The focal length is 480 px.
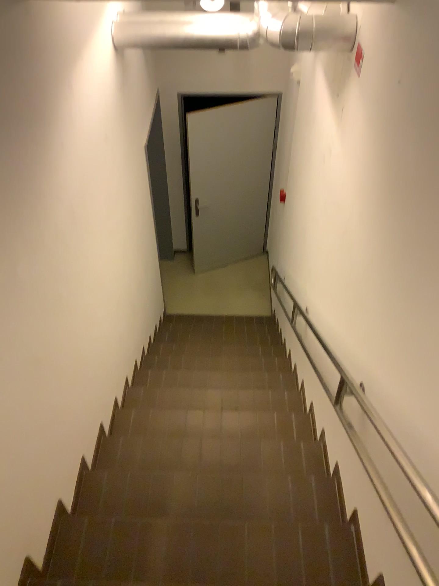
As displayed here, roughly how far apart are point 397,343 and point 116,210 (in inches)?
77.9

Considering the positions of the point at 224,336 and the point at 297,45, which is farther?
the point at 224,336

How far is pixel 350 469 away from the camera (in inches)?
77.6

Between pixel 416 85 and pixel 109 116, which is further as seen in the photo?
pixel 109 116

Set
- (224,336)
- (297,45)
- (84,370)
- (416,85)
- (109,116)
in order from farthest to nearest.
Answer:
(224,336) > (109,116) > (84,370) > (297,45) > (416,85)

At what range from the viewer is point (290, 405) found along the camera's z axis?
318 cm

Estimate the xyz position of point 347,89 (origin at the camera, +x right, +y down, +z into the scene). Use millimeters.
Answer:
(564, -862, 2115)

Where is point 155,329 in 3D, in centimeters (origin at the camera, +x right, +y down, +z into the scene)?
(-60, 41, 464)

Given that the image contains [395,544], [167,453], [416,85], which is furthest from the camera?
[167,453]

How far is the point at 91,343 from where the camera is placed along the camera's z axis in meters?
2.40

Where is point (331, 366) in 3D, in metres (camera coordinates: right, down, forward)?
(0.56, 0.39, 2.39)

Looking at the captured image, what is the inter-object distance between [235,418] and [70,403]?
1.17 m

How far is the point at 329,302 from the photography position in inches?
97.1

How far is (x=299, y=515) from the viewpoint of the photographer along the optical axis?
1.99 m

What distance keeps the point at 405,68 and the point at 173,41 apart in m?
1.61

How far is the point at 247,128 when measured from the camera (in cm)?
481

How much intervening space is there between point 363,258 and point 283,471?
1.11m

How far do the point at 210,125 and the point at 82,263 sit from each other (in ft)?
9.30

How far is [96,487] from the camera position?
2.17 meters

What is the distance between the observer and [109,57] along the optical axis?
2738mm

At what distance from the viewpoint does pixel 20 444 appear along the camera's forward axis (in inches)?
61.2

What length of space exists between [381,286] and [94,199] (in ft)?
4.85

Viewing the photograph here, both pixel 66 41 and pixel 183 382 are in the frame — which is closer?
pixel 66 41
